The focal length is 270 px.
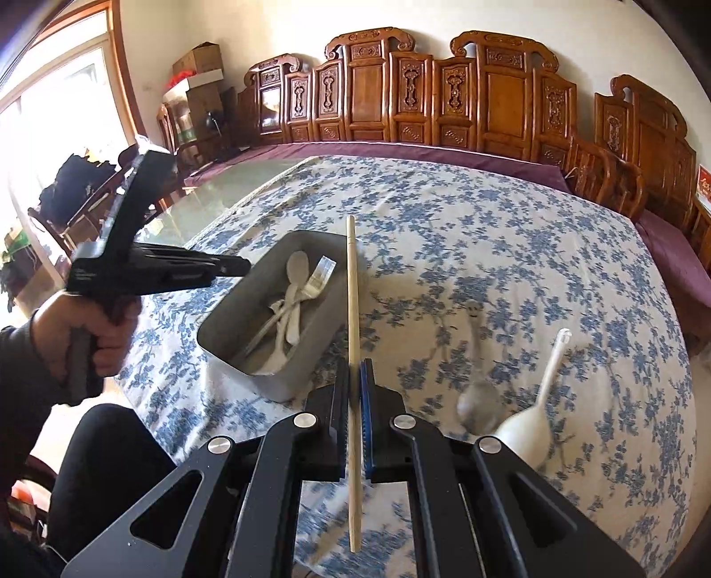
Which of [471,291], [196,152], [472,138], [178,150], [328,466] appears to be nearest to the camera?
[328,466]

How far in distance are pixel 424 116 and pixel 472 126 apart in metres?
0.241

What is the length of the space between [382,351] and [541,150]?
1254 millimetres

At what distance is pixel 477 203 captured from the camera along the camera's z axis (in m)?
0.477

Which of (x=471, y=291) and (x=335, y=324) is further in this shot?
(x=471, y=291)

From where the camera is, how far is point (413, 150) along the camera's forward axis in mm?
1080

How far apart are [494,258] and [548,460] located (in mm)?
282

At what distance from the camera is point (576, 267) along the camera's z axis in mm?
326

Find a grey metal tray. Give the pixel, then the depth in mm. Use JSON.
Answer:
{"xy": [221, 324], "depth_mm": 292}

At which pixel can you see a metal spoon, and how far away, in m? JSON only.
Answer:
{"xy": [478, 407], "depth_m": 0.223}

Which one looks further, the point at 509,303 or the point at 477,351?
the point at 509,303

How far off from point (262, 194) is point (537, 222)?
2.046 ft

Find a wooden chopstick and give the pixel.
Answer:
(351, 311)

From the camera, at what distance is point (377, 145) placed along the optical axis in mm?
1200

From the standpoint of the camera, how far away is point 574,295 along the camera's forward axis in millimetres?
292

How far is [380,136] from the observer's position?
4.101 feet

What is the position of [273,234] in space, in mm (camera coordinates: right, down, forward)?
(-148, -120, 478)

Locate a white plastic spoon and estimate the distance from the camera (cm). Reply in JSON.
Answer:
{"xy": [526, 427], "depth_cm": 17.9}

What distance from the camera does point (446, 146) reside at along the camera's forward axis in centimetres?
112.2

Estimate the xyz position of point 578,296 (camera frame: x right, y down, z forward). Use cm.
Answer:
(31.6, -0.6, 29.0)

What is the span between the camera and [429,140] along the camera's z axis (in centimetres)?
114.3
